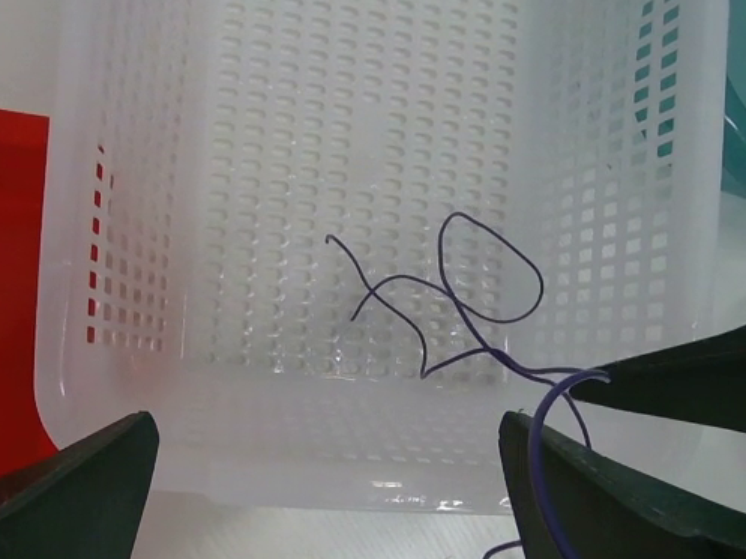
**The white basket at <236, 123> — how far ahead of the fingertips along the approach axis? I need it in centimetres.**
About 21.3 centimetres, forward only.

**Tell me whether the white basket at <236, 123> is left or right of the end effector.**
Left, no doubt.

